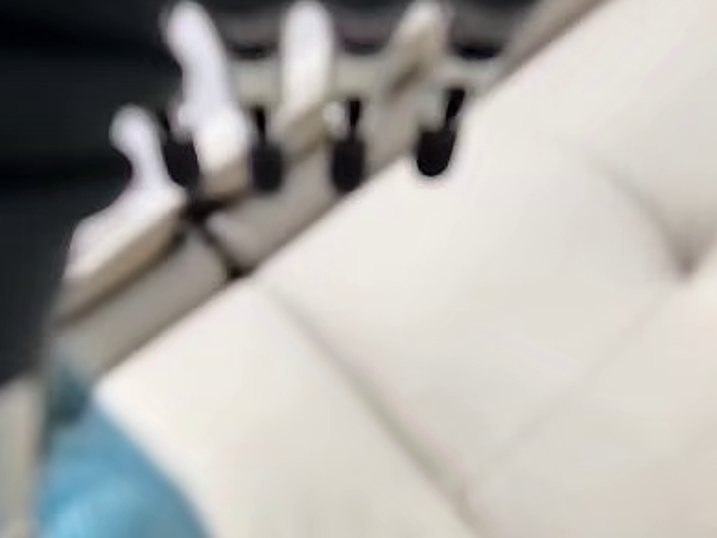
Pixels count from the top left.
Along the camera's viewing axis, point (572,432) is 34.7 centimeters out.
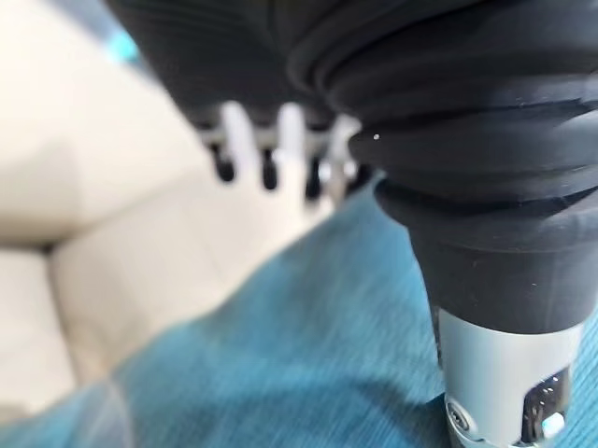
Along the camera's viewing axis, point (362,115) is 6.7 centimeters out.
